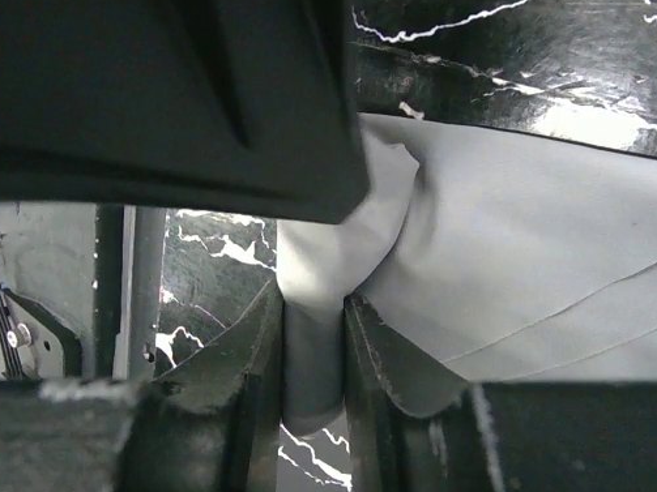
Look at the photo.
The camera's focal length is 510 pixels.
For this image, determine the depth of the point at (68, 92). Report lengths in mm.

49

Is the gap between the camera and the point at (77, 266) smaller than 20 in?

yes

